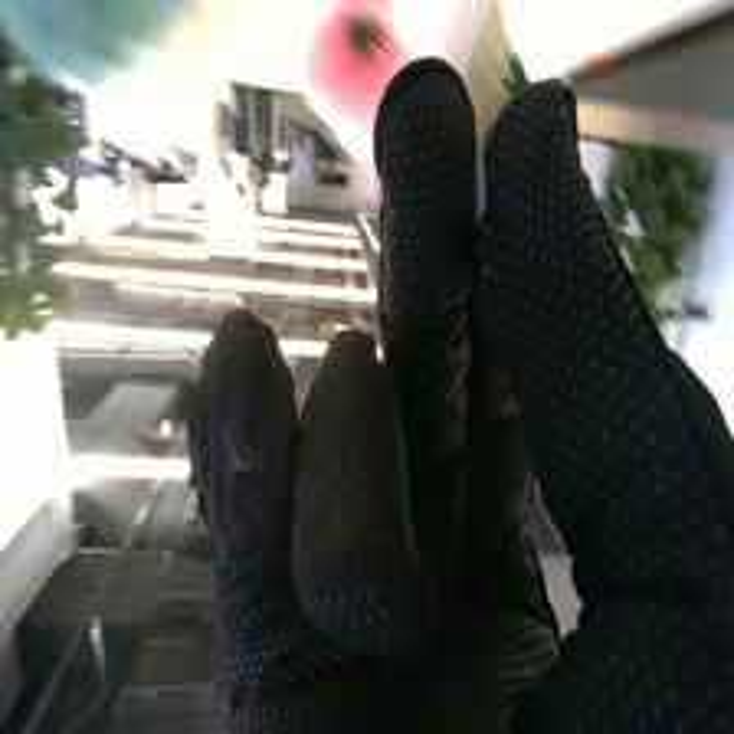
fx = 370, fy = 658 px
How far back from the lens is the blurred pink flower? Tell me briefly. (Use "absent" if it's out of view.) The blurred pink flower sits about 14.5 centimeters away.
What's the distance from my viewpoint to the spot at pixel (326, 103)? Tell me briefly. 14.9 centimeters, roughly.
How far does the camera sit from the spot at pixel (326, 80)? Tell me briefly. About 14.7 centimeters.
